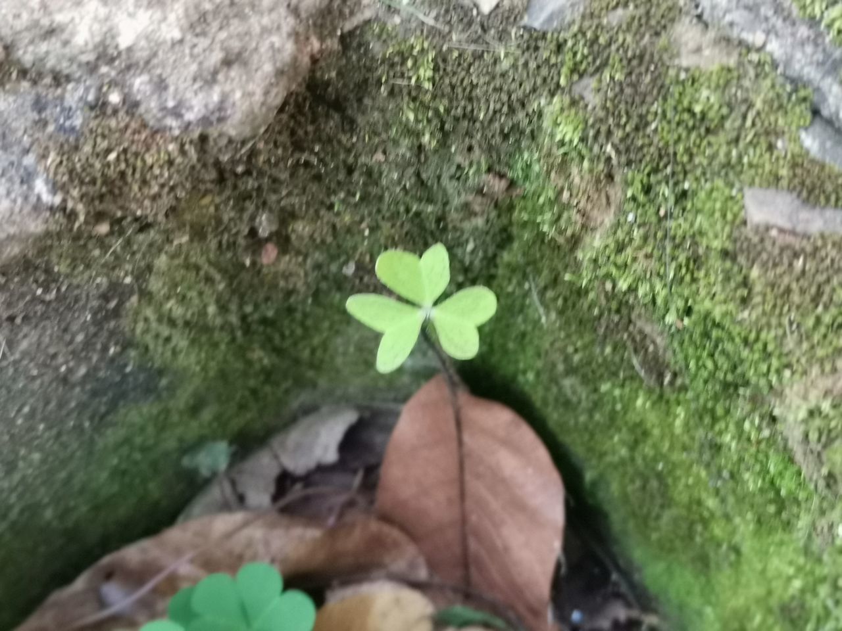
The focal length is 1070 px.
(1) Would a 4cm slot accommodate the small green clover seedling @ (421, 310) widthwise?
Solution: Yes.
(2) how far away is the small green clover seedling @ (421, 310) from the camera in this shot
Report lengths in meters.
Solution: 0.163m.
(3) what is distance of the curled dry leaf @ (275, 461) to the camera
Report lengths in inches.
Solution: 8.2in.
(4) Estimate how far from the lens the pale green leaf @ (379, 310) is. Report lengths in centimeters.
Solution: 16.0cm.
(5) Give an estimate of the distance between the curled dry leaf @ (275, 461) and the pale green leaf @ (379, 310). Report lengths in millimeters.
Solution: 60mm.
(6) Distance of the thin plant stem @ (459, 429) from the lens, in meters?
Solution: 0.190m.
